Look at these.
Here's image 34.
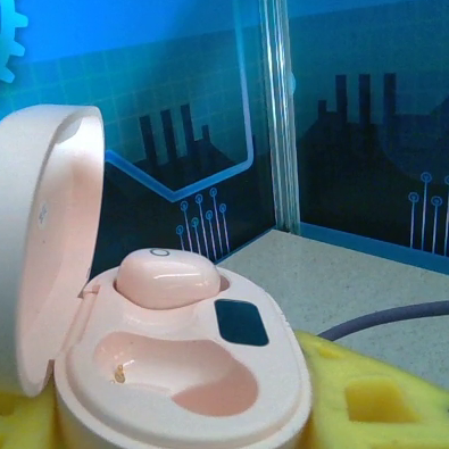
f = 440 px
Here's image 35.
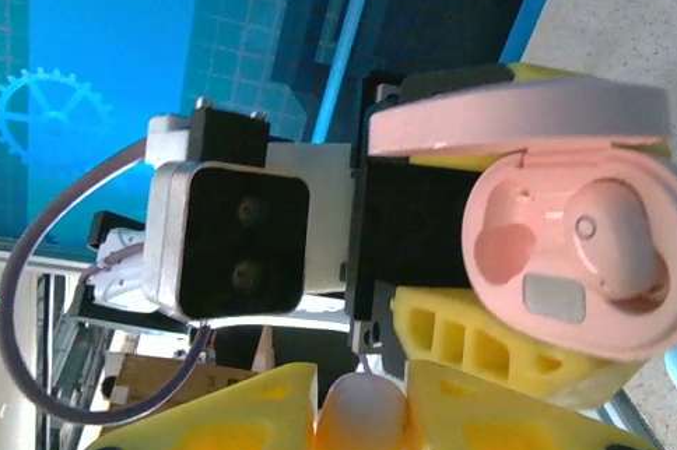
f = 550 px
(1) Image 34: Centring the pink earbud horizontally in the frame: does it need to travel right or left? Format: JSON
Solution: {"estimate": "right"}
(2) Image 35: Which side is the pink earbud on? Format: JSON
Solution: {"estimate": "right"}
